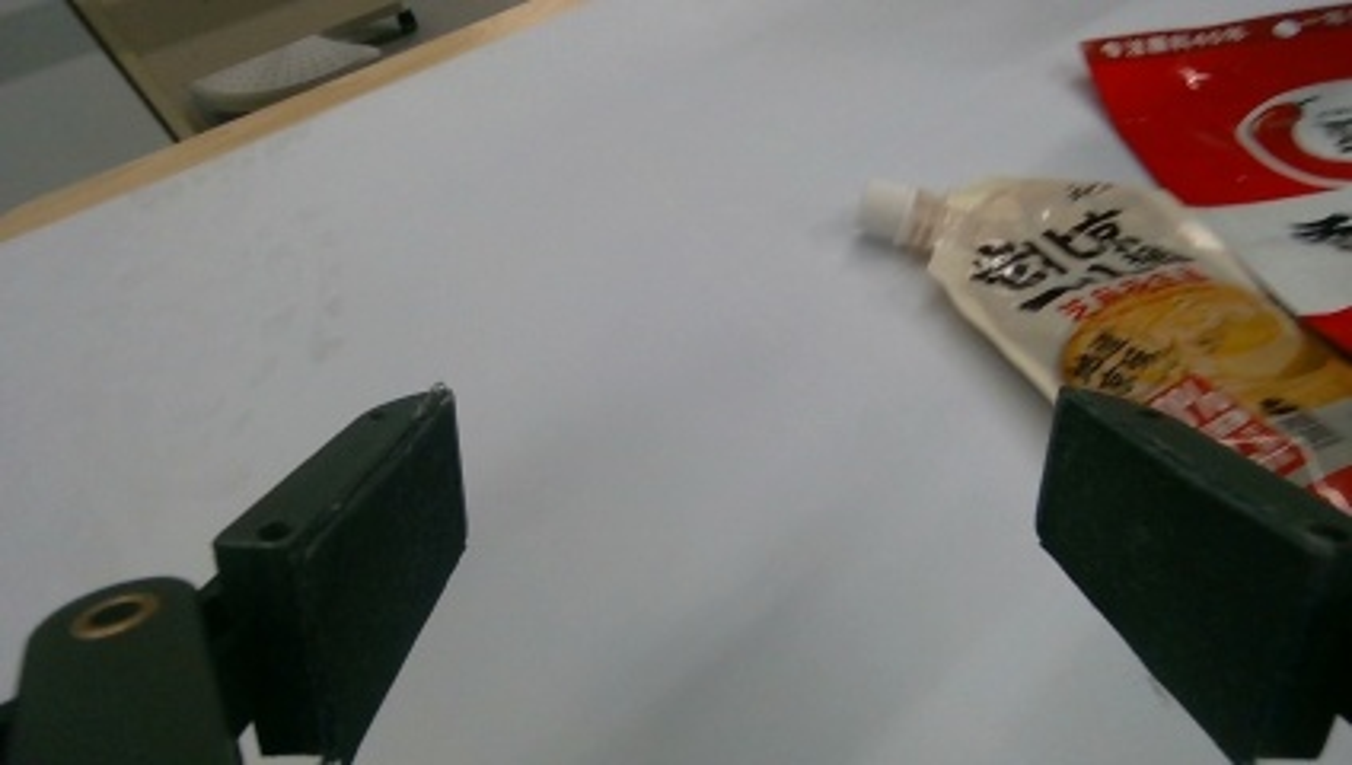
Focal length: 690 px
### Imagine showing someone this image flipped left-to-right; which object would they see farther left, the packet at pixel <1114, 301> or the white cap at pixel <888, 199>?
the packet

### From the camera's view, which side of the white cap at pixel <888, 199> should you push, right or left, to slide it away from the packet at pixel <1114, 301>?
right

